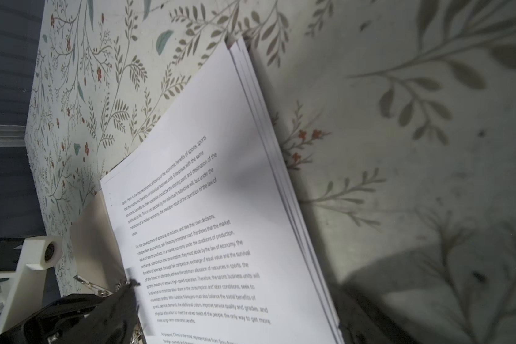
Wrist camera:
Does the hand's line of travel pass the page at x=231, y=309 at a distance of 2 cm or less?
1. Yes 2. No
=> 2
Suppose you drive the end effector forward by 3.9 cm. Would you still come up short of the page at x=231, y=309?
1. No 2. Yes
=> 1
